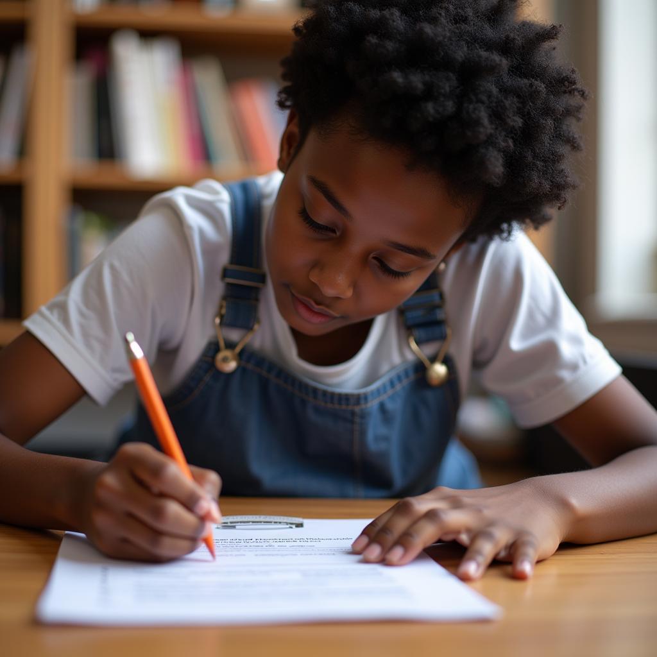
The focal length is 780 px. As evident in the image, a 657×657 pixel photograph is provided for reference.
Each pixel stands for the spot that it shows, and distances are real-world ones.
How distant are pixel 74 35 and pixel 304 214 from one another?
1484mm

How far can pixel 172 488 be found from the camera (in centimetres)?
56

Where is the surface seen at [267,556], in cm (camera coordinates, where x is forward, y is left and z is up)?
(61, 5, -18)

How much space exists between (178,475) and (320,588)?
0.42 feet

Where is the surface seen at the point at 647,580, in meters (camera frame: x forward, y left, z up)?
(0.61, -0.25, -0.20)

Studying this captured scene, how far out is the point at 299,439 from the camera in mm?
988

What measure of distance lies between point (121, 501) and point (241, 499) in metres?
0.34

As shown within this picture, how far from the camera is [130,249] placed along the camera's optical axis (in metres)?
0.93

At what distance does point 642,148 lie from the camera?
83.7 inches

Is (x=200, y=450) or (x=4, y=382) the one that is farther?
(x=200, y=450)

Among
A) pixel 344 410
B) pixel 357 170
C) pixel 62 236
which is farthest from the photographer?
pixel 62 236

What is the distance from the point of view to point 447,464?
127 cm

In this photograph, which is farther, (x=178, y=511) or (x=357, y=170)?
(x=357, y=170)

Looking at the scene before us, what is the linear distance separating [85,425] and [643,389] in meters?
1.52

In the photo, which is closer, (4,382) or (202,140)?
(4,382)

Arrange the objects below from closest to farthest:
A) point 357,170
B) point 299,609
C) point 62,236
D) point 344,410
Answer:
point 299,609 → point 357,170 → point 344,410 → point 62,236

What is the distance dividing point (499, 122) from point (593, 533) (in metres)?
0.40

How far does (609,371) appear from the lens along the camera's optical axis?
98cm

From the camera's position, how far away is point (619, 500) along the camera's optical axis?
2.53 ft

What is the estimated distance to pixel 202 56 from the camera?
2.09 meters

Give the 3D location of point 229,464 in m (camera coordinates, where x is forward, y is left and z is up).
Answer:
(0.98, 0.12, -0.17)

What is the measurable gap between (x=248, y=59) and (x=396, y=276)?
1509 millimetres

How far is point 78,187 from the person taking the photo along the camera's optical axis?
1.97m
